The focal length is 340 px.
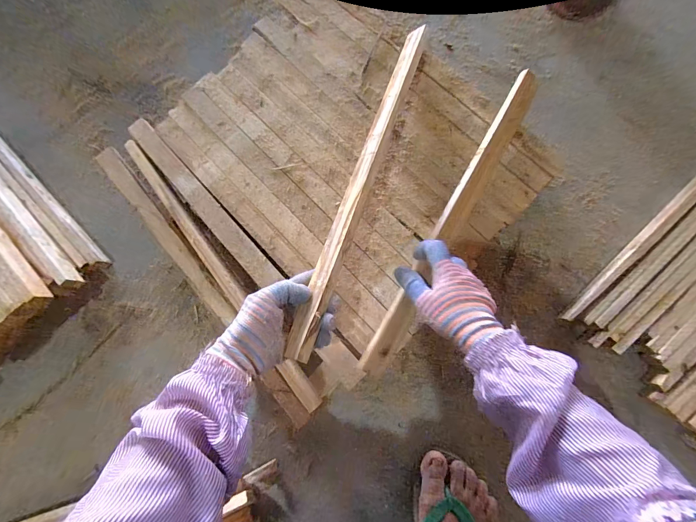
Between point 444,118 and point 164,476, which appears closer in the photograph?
point 164,476

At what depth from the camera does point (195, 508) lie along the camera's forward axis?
0.844 ft

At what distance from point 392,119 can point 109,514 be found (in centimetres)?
48.6

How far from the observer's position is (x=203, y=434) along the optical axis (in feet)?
0.91

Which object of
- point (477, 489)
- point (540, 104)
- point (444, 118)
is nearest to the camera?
point (477, 489)

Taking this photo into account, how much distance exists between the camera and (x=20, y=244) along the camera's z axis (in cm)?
50.0

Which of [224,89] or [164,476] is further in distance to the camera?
[224,89]

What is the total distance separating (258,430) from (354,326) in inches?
8.13

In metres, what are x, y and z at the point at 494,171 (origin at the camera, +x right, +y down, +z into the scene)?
(0.213, -0.130, 0.495)

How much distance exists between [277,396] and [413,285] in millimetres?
258

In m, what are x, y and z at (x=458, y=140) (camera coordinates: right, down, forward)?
(0.167, -0.183, 0.517)

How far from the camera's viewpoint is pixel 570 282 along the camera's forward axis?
20.69 inches

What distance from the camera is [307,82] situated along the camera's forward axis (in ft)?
1.82

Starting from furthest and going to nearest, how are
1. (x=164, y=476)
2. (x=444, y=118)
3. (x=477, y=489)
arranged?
(x=444, y=118)
(x=477, y=489)
(x=164, y=476)

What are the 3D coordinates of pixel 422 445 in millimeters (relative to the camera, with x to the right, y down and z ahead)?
(105, 259, 479)

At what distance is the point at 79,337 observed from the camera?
54.1 cm

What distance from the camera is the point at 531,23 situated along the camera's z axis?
632 millimetres

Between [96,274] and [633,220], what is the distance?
34.24 inches

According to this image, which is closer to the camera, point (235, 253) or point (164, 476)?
point (164, 476)

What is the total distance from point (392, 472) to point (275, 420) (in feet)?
0.60

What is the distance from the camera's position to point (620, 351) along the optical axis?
476mm

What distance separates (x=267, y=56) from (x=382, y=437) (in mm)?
628

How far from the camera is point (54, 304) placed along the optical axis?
0.52m
